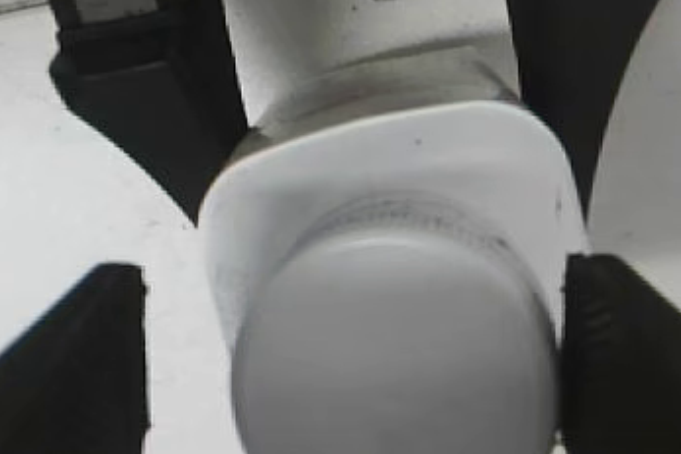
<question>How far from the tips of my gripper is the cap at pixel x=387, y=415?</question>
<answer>0.5 in</answer>
